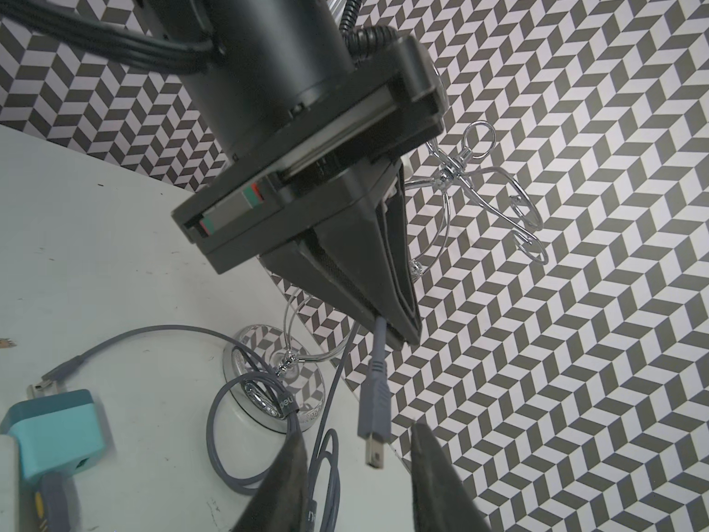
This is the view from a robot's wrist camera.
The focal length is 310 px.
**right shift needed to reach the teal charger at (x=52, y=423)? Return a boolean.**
False

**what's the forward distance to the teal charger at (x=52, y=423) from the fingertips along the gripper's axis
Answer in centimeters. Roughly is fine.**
7 centimeters.

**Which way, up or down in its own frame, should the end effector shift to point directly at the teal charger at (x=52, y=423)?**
Down.

